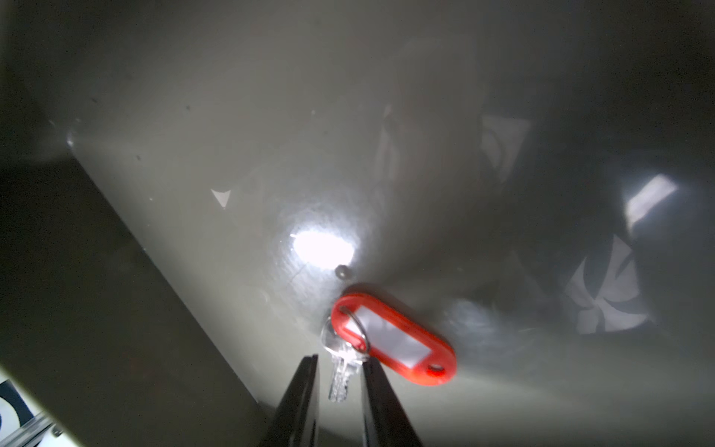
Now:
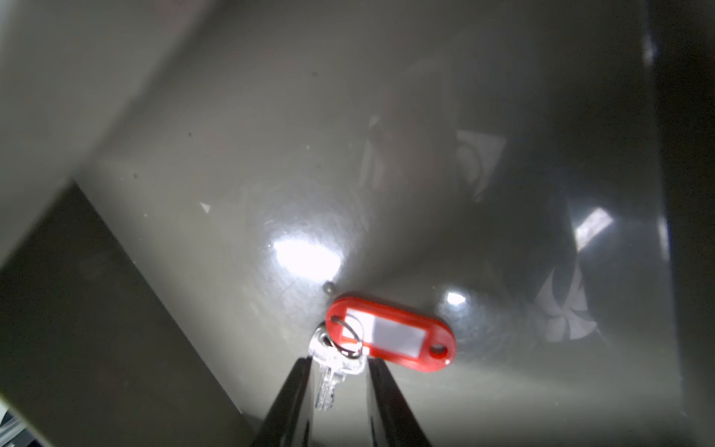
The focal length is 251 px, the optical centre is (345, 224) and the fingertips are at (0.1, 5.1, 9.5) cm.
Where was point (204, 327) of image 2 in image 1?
[216, 314]
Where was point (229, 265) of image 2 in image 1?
[238, 250]
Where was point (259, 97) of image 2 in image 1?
[260, 62]
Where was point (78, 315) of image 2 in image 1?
[91, 299]
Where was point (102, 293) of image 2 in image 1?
[114, 277]
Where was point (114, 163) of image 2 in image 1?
[115, 144]
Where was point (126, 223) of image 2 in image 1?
[134, 207]
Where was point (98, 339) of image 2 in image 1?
[112, 323]
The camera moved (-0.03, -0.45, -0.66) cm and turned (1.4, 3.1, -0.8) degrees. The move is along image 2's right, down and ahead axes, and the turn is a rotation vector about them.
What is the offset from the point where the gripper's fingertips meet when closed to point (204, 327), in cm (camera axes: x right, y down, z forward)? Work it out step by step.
Match in image 1: (216, 314)
Lens distortion: small
Corrected for the turn = (216, 314) rotated by (-1.4, -3.1, 0.8) degrees = (196, 322)
Parallax in x = 196 - 204 = -8 px, too small to triangulate
Depth by eye ≈ 12.3 cm
Right of the camera ≈ -6.9 cm
Down from the camera ≈ 4.7 cm
Offset = (right, down, depth) - fingertips = (-6.9, 4.7, 12.3) - (0.1, 5.1, 9.5) = (-7.0, -0.4, 2.8) cm
Would the fingertips close on that exact spot? no
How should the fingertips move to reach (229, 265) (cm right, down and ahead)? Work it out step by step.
Match in image 1: (238, 250)
Lens distortion: small, but non-square pixels can throw off triangulation
Depth by eye ≈ 10.4 cm
Right of the camera = (x - centre x) · depth / focal length = (229 - 345) · 10.4 / 251 = -4.8 cm
Down from the camera = (y - centre y) · depth / focal length = (265 - 224) · 10.4 / 251 = 1.7 cm
Offset = (right, down, depth) - fingertips = (-4.8, 1.7, 10.4) - (0.1, 5.1, 9.5) = (-4.9, -3.4, 0.9) cm
Would the fingertips close on that exact spot? no
